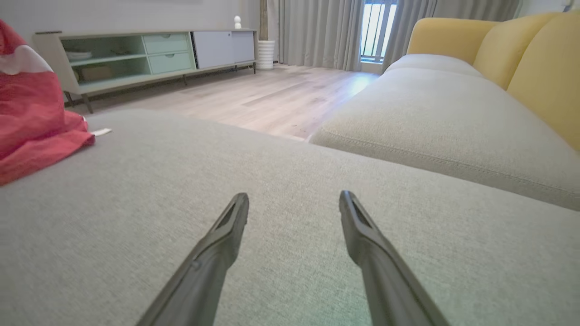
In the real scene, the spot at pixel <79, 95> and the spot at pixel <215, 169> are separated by 2.23m, point to point.
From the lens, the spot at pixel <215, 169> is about 0.25m away.
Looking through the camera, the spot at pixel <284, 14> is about 3.39m away.
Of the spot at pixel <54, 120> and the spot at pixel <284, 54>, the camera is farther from the spot at pixel <284, 54>.
